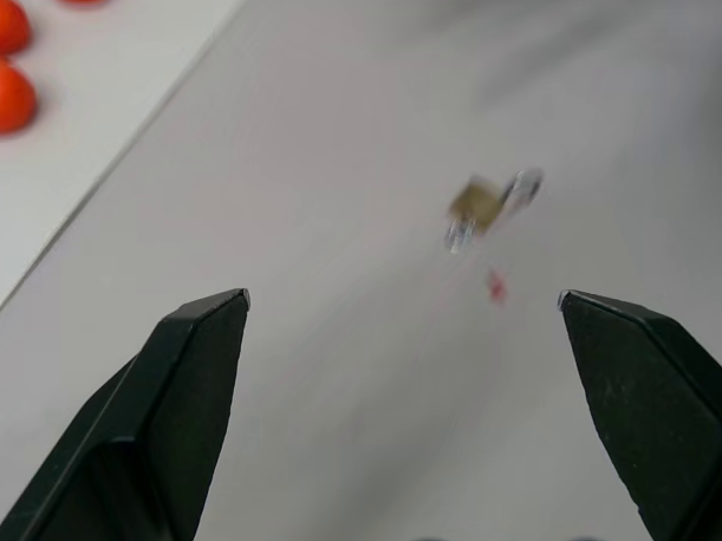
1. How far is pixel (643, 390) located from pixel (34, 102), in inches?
12.9 inches
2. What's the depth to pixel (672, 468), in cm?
Estimated at 6.7 centimetres.
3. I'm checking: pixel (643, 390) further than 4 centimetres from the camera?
Yes
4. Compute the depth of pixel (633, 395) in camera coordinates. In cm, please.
It's 7.7 centimetres away.
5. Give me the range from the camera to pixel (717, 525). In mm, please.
Pixel (717, 525) sits about 62 millimetres away.
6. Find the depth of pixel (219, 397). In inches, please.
It's roughly 3.2 inches from the lens.
